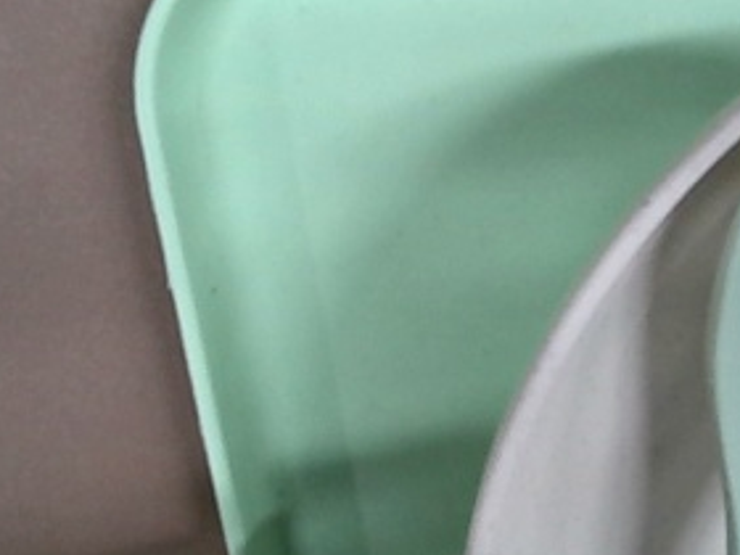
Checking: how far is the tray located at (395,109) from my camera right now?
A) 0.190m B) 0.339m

A

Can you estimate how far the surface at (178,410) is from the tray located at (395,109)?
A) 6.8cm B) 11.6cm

A

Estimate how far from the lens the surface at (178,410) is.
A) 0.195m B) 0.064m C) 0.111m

A

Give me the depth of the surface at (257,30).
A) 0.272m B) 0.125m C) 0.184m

C

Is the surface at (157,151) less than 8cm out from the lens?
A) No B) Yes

A

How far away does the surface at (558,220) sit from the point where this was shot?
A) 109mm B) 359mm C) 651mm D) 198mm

D

